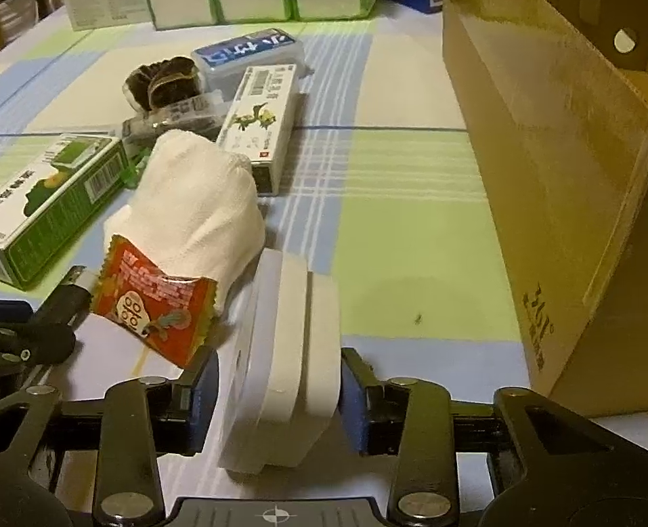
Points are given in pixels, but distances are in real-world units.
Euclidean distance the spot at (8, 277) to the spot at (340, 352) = 214 mm.
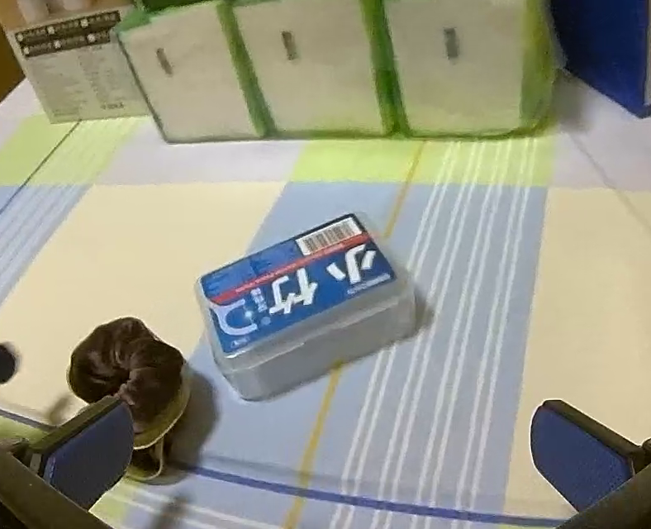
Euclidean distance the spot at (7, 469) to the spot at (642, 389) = 222 mm.
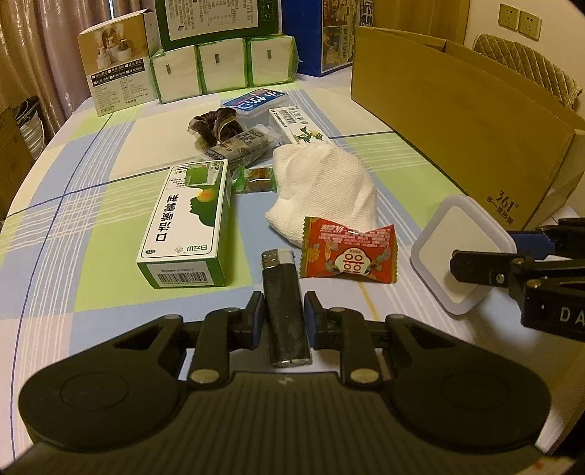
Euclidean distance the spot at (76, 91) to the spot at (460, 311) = 1739 mm.
